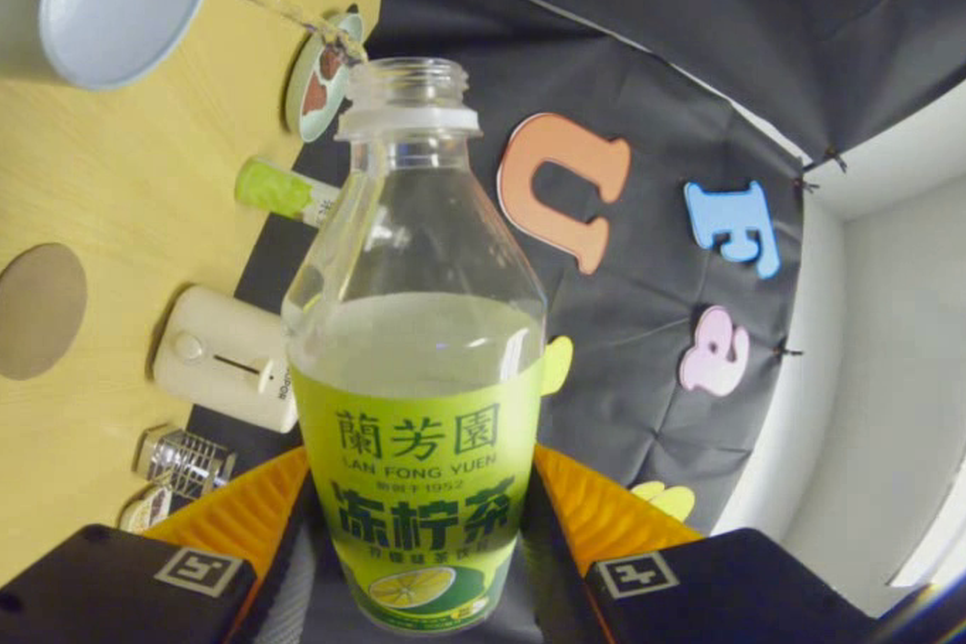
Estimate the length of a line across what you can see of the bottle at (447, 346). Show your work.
Physical size ≈ 5.7 cm
Endpoints: (289, 346), (543, 346)
Size in pixels = 543 - 289 = 254 px
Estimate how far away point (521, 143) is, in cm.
80.7
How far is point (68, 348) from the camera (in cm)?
26.0
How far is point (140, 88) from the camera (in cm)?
23.7
